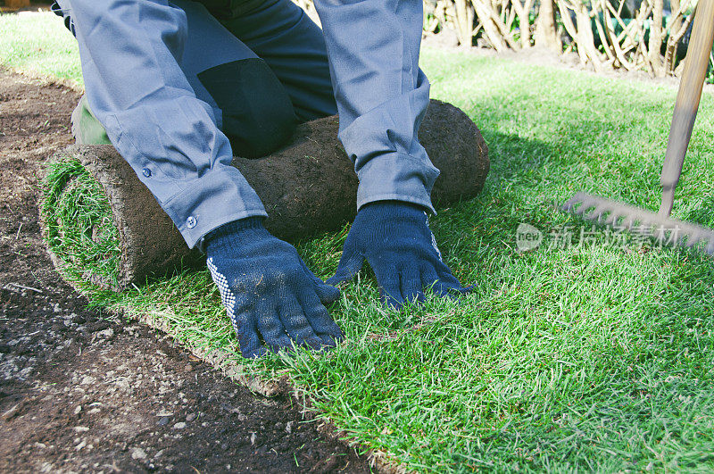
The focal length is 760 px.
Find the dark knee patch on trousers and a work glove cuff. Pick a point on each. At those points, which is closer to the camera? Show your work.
Dark knee patch on trousers: at (251, 106), depth ≈ 100.8 cm
Work glove cuff: at (236, 235), depth ≈ 80.4 cm
Comparison: 80.4 < 100.8
Answer: work glove cuff
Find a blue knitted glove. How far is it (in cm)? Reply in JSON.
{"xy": [395, 253], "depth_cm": 83.5}
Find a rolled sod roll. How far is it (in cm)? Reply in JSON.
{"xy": [286, 186], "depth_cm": 94.2}
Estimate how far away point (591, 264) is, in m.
0.90
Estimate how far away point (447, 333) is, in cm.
78.2
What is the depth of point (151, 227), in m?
0.85
